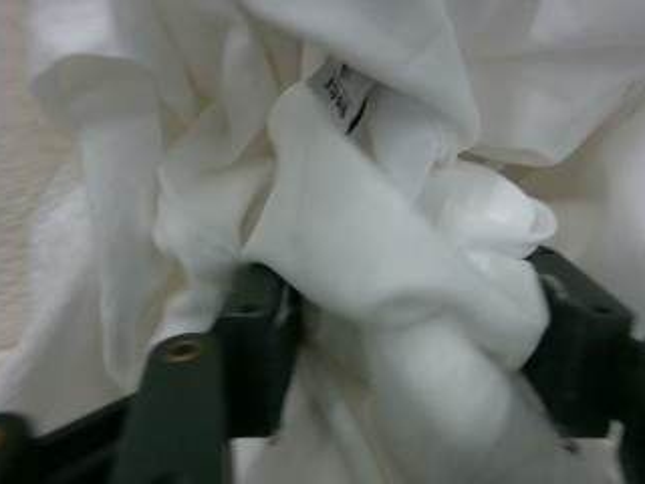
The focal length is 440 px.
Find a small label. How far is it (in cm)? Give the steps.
Pixel: (341, 85)
Opposite edges: (320, 68), (361, 109)
Span in pixels = √((361 − 320)² + (109 − 68)²) = 58 px
Real span ≈ 1.1 cm
Depth = focal length × real span ÷ span in pixels = 440 × 1.1 ÷ 58 = 8.3 cm
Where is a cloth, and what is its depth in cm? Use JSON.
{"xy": [216, 178], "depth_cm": 9.4}
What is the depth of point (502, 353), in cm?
8.0
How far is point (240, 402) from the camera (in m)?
0.074
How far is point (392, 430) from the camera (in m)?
0.078
